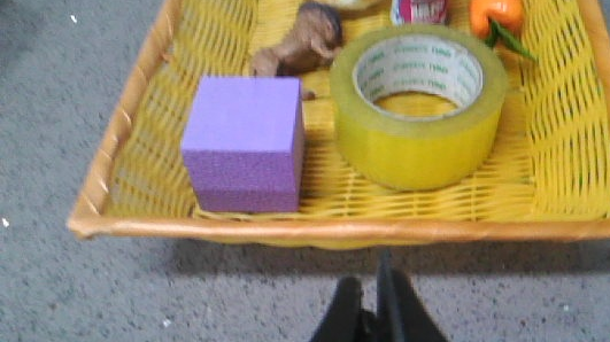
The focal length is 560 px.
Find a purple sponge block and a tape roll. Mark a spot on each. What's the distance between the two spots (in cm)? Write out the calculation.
Purple sponge block: at (244, 133), depth ≈ 30.9 cm
Tape roll: at (404, 153), depth ≈ 32.8 cm
Offset in the image plane ≈ 9.0 cm
Depth offset = 32.8 - 30.9 = 1.9 cm
Distance = sqrt(offset in the image plane^2 + depth offset^2) = sqrt(9.0^2 + 1.9^2) = 9.2 cm
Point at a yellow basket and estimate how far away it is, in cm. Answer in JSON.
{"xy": [563, 176], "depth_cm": 33.2}
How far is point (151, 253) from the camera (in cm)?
34.6
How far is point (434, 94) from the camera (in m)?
0.414
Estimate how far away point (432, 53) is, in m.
0.384
